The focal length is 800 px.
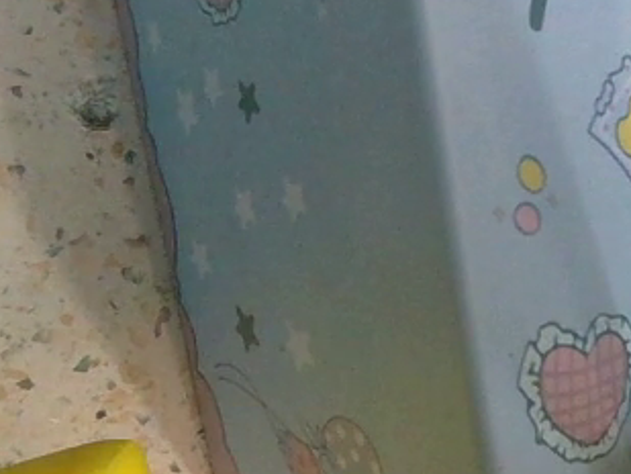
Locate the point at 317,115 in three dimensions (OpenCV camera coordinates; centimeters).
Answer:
(0.0, -1.3, 8.4)

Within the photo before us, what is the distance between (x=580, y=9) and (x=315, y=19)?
27 millimetres

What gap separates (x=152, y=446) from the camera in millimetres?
136

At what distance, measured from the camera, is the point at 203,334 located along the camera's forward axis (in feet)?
0.42

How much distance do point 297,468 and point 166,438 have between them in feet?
0.12

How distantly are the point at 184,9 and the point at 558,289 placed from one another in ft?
0.20

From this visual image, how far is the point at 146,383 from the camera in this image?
0.442 ft

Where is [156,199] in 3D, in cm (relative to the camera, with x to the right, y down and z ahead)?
(-2.5, -0.6, 13.2)

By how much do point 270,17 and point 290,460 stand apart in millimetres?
59

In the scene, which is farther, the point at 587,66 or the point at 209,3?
the point at 209,3

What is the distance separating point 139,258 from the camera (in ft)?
0.43

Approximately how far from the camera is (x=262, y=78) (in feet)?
0.30

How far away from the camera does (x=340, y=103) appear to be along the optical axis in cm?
8.0

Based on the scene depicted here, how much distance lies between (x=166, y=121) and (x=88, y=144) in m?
0.02

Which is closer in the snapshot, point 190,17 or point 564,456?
point 564,456

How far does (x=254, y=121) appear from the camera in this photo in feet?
0.32

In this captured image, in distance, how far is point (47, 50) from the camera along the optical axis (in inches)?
4.84

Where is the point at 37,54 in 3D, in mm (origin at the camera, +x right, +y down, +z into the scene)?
(-41, -28, 122)

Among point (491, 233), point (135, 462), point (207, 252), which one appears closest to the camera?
point (491, 233)

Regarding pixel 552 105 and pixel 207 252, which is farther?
pixel 207 252

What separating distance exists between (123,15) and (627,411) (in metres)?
0.09

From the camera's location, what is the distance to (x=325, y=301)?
3.63 inches

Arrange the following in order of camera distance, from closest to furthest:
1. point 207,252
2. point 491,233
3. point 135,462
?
1. point 491,233
2. point 135,462
3. point 207,252
